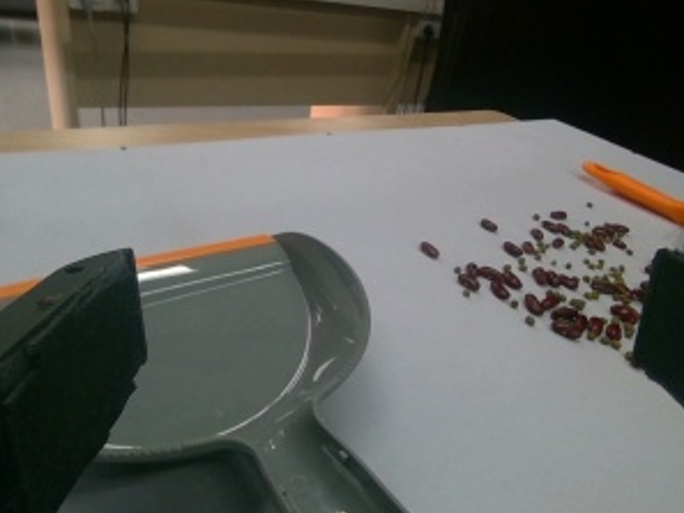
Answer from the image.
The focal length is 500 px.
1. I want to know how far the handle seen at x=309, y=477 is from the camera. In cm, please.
14.8
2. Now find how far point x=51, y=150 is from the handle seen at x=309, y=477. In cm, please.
33.5
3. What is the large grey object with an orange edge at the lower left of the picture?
A dustpan
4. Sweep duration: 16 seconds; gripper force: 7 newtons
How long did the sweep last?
The sweep lasted 16 seconds.
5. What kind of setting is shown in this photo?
Indoors, at a table
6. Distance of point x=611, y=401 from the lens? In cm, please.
24.2
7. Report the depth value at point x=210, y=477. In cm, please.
17.2
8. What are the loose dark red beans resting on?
The beans are resting on the pale tabletop.
